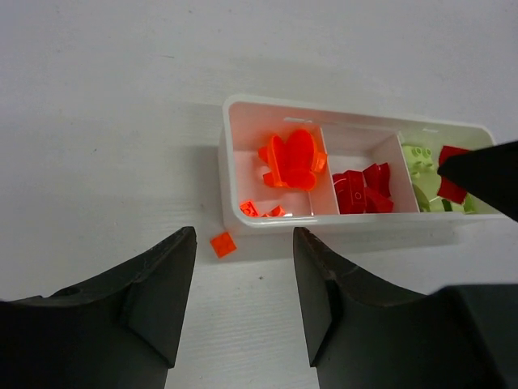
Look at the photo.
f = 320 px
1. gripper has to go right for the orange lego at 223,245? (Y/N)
N
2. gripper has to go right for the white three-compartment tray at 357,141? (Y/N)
Y
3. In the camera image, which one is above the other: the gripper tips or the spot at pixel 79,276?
the gripper tips
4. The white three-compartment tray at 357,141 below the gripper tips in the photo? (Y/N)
N
